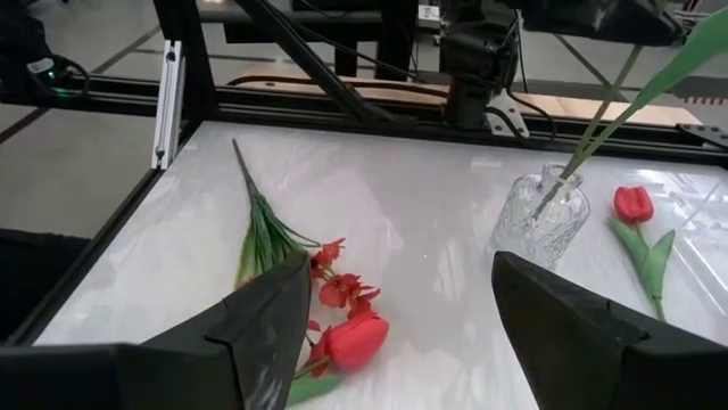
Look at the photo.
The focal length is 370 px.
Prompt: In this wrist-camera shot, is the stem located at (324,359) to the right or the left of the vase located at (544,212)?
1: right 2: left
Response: 2

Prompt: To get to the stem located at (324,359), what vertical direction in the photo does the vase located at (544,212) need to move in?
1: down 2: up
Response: 1

